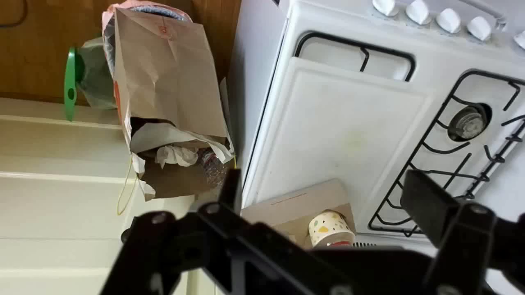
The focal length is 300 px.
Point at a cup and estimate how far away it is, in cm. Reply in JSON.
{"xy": [328, 225], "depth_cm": 55.8}
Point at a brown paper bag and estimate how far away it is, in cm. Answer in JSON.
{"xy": [172, 73], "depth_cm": 67.5}
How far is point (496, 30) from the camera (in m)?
0.552
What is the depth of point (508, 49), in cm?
54.2
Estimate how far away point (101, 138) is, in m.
1.255
